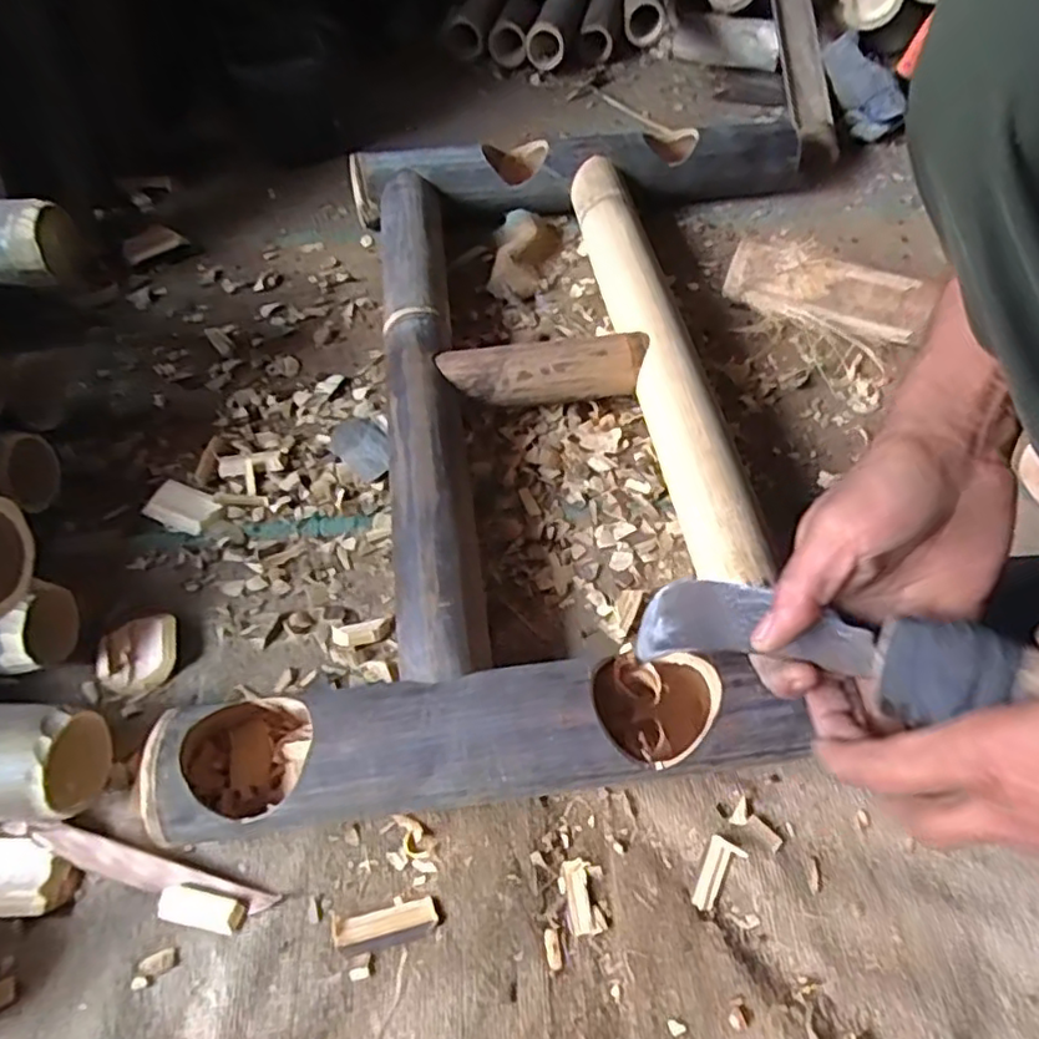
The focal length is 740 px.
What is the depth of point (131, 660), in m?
0.516
